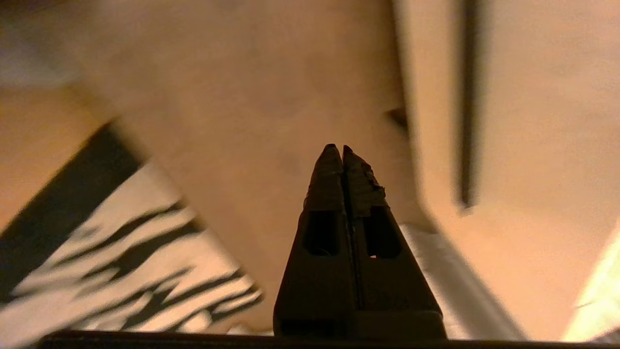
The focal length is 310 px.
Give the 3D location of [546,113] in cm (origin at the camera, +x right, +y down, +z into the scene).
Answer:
(17.6, -4.6, 23.2)

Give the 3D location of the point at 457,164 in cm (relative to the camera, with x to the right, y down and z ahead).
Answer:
(19.0, -1.4, 40.2)

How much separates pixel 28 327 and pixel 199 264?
0.384 m

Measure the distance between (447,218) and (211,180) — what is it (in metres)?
0.427

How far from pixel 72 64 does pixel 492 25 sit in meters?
0.513

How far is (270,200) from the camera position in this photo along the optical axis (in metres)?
0.665

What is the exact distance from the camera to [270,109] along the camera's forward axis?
551 mm

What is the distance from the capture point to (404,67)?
0.574 m

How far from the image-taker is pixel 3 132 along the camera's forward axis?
0.448 m

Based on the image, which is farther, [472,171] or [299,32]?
[299,32]

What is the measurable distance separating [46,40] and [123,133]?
5.93 inches

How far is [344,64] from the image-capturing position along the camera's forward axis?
54.1 centimetres

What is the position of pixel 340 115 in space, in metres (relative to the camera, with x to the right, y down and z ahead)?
(0.055, -0.114, 0.598)

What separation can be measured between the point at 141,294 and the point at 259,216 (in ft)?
1.075

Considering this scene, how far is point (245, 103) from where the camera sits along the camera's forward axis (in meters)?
0.531

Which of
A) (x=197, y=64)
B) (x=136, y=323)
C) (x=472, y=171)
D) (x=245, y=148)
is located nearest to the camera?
(x=472, y=171)

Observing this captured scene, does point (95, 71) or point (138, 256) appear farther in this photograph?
point (138, 256)

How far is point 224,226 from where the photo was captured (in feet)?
2.184

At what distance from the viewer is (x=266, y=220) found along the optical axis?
0.693 meters

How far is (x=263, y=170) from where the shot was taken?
61.8 centimetres

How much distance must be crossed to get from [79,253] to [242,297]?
382mm

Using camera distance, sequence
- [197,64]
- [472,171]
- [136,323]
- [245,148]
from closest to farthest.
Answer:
[472,171]
[197,64]
[245,148]
[136,323]

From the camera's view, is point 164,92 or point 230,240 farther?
point 230,240
